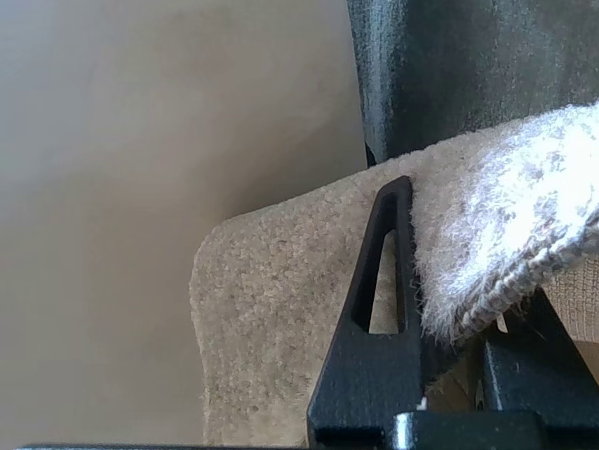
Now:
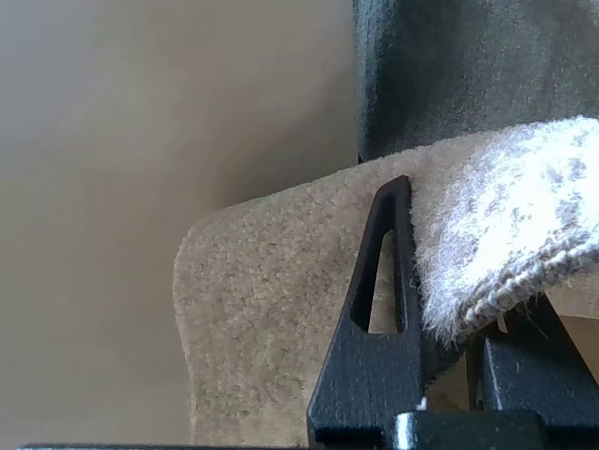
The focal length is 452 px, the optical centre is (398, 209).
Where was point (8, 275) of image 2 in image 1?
[6, 323]
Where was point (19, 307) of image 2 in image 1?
[22, 353]
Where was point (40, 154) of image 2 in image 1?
[27, 201]
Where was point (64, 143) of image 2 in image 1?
[51, 189]
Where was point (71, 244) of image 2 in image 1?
[68, 288]
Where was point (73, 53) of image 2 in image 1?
[51, 98]
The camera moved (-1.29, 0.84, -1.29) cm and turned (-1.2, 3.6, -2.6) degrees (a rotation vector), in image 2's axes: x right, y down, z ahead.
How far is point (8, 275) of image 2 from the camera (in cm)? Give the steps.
Match in image 1: (6, 323)
Lens distortion: small
Corrected for the turn = (6, 323) rotated by (1.2, -3.6, 2.6) degrees = (-50, 300)
Shift in x = -50 − 8 = -58 px
Pixels from centre = -50 − 398 = -448 px
Depth = (focal length × move right − pixels from centre × move ahead) / shift = (452 × (-1.29) − (-448) × (-1.29)) / (-58) = (-583.08 − 577.92) / (-58) = -1161 / (-58) = 20.0 cm
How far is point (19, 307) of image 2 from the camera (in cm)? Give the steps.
Match in image 1: (22, 353)
Lens distortion: small
Corrected for the turn = (22, 353) rotated by (1.2, -3.6, 2.6) degrees = (-33, 332)
Shift in x = -33 − 19 = -52 px
Pixels from centre = -33 − 398 = -431 px
Depth = (focal length × move right − pixels from centre × move ahead) / shift = (452 × (-1.29) − (-431) × (-1.29)) / (-52) = (-583.08 − 555.99) / (-52) = -1139.07 / (-52) = 21.9 cm
